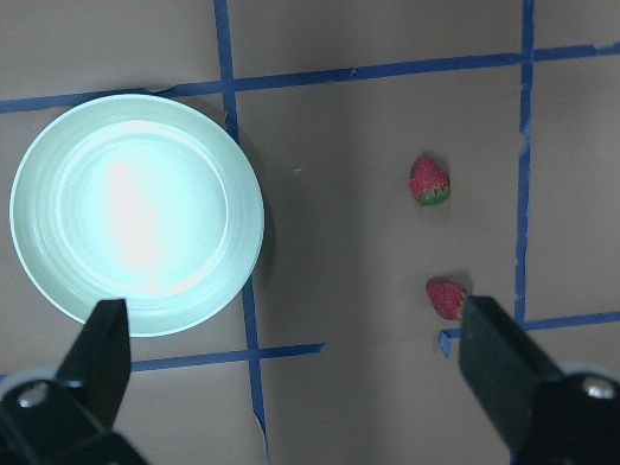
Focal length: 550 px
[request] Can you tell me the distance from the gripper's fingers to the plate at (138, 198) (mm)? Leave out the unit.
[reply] 312
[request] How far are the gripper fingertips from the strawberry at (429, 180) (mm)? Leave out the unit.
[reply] 311
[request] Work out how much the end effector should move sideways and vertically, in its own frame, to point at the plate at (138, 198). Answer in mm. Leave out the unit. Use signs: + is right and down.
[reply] (-112, 38)
